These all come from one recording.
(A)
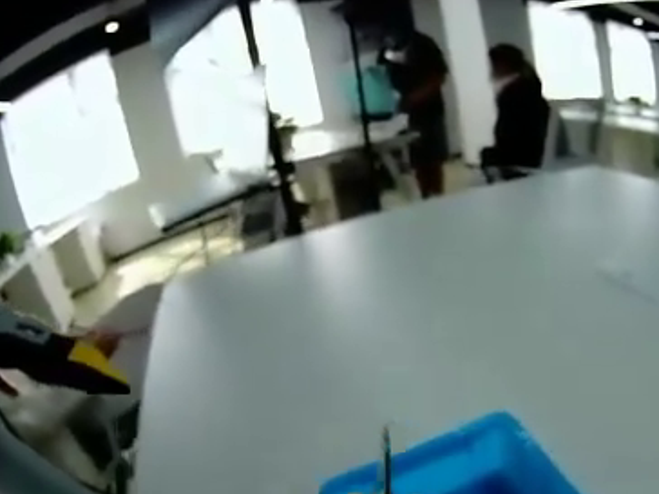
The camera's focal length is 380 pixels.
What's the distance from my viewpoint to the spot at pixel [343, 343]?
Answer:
Around 39.6 centimeters.
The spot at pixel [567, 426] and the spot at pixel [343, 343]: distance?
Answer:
About 23.8 centimeters apart.
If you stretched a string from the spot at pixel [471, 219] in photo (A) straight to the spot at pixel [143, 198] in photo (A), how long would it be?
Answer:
~391.8 centimeters
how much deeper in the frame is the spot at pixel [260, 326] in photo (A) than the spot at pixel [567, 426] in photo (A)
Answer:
by 24.2 centimeters
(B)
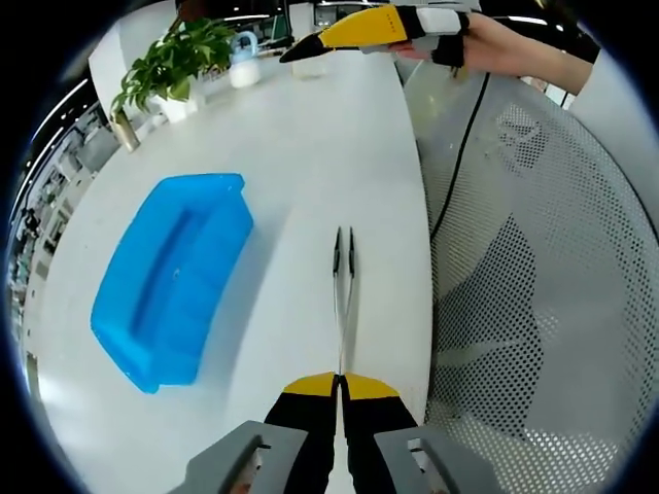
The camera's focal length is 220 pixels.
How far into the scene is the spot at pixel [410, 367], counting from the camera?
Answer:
I'd say 13.2 centimeters.
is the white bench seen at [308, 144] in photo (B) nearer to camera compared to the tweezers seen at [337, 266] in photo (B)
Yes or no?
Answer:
no
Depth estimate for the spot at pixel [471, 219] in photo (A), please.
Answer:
66.4 centimeters or so.
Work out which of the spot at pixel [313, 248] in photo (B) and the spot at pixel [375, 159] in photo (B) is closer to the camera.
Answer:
The closer one is the spot at pixel [313, 248] in photo (B).
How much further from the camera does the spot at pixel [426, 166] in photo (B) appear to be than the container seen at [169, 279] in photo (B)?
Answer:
It's 8.5 centimeters deeper.
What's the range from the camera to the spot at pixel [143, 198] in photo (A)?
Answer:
Close to 382.0 centimeters.
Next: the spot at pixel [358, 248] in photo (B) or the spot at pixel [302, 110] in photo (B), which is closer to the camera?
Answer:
The spot at pixel [358, 248] in photo (B), I think.
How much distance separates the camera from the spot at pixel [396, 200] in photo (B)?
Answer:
Maybe 19.8 centimeters.
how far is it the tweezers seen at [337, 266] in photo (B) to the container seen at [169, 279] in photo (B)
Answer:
Best guess: 16.3 centimeters.
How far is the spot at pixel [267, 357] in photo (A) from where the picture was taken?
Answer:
I'd estimate 40.3 centimeters.
